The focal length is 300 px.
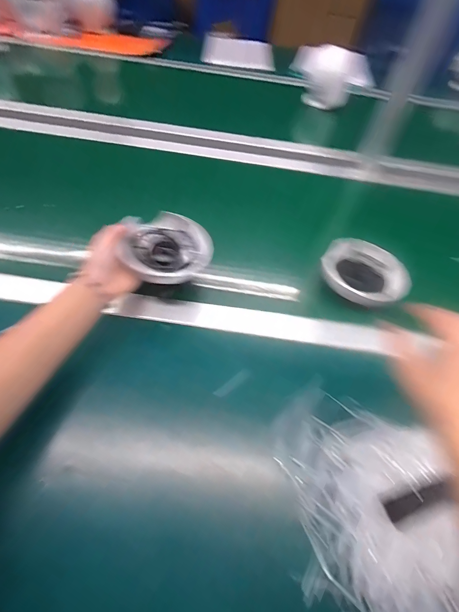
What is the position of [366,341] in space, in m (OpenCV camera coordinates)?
(0.190, 0.050, 0.420)

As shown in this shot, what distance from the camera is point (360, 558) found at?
0.29 metres

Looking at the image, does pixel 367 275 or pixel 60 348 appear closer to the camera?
pixel 60 348

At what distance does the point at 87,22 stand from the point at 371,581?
1591 millimetres

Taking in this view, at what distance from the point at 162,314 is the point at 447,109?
1.17 meters

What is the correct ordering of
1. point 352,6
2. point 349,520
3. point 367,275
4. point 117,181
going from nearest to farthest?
point 349,520 < point 367,275 < point 117,181 < point 352,6

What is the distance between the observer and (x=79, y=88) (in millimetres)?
1229

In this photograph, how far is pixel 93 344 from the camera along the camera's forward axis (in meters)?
0.39

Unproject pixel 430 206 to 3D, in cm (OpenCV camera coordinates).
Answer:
(45.3, -22.4, 68.2)

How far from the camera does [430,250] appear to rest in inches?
27.44

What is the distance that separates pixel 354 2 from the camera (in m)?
1.93

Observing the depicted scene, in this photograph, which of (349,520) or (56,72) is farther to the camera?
(56,72)

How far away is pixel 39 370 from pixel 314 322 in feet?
1.18

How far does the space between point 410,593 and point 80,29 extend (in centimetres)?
161.0

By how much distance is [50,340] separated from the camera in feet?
1.04

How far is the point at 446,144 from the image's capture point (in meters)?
1.03

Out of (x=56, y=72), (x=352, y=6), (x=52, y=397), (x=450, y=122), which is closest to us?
(x=52, y=397)

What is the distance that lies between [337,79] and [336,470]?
984 millimetres

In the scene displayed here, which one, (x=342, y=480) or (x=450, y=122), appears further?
(x=450, y=122)

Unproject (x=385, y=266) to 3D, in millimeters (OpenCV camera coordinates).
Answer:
(251, -64, 487)

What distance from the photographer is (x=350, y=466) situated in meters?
0.33

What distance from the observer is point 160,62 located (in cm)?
118.3

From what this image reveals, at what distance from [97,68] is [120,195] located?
66.0cm
